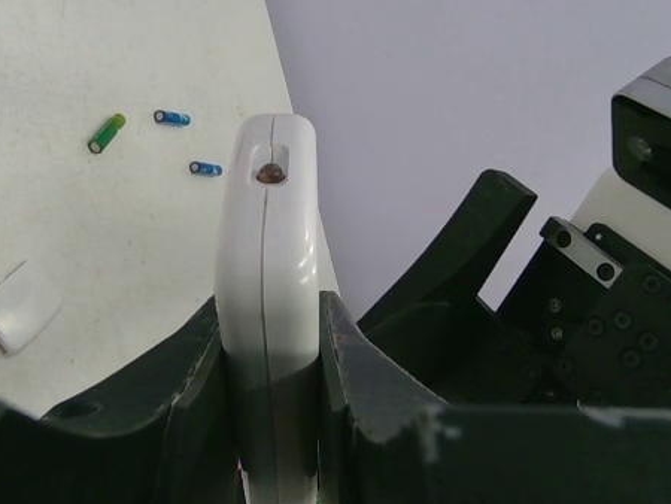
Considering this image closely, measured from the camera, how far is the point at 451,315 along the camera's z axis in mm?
230

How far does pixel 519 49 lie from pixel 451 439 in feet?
2.64

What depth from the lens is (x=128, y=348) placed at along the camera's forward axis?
390mm

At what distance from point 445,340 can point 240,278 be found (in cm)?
16.1

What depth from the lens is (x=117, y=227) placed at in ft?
1.32

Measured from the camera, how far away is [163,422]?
65 millimetres

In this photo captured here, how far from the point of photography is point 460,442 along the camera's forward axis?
33 mm

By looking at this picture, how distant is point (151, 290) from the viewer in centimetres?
42.6

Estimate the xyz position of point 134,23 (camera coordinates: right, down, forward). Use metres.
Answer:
(-0.168, -0.192, 0.474)

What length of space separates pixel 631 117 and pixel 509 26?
2.086ft

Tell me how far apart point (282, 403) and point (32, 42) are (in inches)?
13.81

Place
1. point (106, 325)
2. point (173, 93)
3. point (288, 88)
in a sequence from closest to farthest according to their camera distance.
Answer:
point (106, 325) → point (173, 93) → point (288, 88)

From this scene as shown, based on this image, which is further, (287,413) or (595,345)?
(595,345)

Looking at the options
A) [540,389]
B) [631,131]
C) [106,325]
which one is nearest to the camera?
[631,131]

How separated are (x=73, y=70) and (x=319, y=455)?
0.41 metres

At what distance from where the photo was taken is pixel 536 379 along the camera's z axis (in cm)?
21.6

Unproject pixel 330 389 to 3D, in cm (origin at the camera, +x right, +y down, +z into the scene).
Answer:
(-0.1, 2.0, 8.4)

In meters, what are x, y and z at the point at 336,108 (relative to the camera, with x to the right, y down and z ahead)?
(0.000, -0.205, 0.833)

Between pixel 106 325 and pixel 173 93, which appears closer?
pixel 106 325

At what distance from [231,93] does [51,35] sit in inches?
10.62

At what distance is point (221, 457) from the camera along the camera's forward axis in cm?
9.1

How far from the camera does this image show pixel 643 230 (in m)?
0.20

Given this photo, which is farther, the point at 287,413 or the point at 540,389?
the point at 540,389
